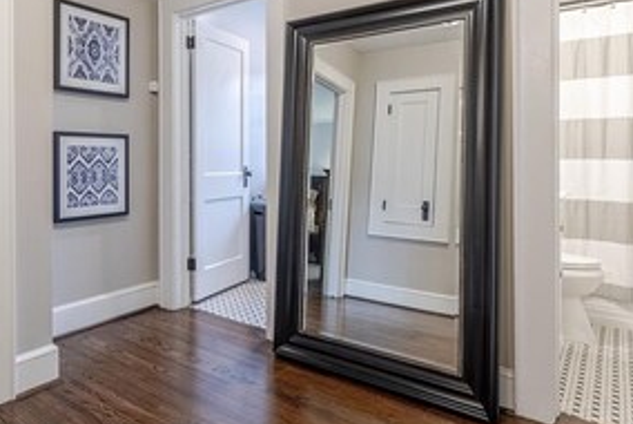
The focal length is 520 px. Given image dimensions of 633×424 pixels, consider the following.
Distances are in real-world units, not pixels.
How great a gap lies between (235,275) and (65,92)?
2.00 m

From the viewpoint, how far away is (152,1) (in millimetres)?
3272

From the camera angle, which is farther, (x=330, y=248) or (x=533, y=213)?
(x=330, y=248)

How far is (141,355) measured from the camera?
2.67m

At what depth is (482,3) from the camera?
2387 millimetres

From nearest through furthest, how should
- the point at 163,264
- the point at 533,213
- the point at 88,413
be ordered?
the point at 88,413 < the point at 533,213 < the point at 163,264

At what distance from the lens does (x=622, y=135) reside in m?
3.88

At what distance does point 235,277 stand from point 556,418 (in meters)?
2.29

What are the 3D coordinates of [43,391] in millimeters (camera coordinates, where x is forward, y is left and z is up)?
(2168, 1221, -801)

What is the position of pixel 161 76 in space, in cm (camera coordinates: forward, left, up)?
(329, 106, 91)

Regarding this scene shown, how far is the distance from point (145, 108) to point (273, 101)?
944mm

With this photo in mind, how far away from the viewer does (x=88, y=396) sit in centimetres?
218

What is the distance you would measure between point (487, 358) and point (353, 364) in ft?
1.89

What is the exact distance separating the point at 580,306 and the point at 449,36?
1785 mm

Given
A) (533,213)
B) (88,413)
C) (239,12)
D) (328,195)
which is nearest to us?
(88,413)

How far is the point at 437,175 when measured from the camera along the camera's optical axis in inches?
105

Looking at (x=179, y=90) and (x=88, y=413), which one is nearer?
(x=88, y=413)

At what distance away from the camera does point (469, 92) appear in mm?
2458

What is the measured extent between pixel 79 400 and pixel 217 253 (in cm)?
184

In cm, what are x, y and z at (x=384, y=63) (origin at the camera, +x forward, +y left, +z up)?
(268, -29, 74)

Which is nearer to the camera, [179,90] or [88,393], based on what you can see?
[88,393]

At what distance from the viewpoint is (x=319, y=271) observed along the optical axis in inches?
115

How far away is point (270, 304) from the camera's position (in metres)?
3.01
